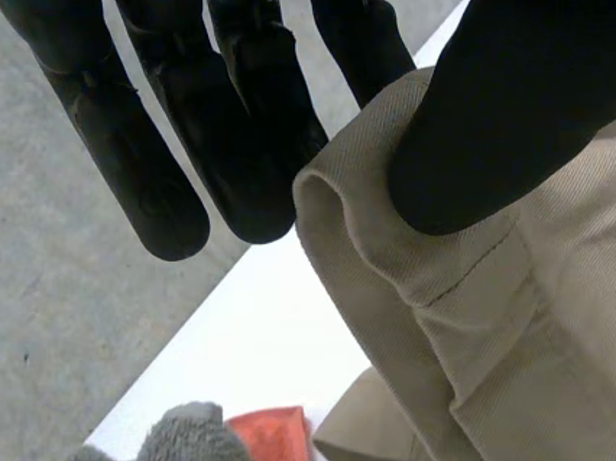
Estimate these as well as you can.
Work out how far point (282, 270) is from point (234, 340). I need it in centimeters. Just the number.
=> 8.2
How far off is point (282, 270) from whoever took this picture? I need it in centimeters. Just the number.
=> 54.3
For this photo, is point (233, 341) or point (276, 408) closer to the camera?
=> point (276, 408)
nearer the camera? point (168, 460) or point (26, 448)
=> point (168, 460)
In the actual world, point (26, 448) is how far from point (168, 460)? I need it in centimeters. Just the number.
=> 40.4
